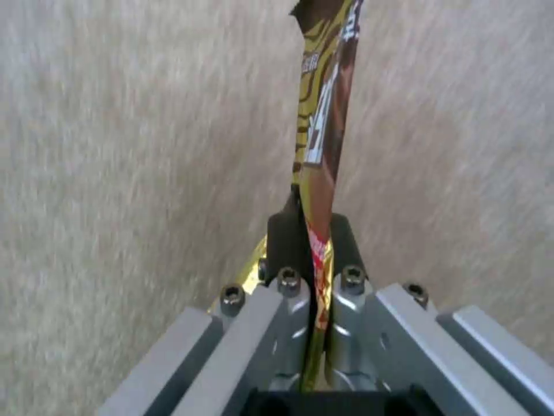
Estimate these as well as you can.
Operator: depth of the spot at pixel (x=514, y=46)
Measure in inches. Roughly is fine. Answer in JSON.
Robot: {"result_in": 8}
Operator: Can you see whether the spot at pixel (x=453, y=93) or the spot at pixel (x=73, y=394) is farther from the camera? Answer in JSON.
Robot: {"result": "spot at pixel (x=453, y=93)"}
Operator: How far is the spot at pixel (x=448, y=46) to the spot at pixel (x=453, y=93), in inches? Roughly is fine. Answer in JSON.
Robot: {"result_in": 1}
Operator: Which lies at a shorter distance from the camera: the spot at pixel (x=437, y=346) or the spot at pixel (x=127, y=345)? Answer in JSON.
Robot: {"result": "spot at pixel (x=437, y=346)"}
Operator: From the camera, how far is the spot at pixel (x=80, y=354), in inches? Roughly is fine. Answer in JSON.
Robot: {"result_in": 6}
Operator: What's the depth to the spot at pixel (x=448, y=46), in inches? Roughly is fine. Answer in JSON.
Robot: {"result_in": 8}
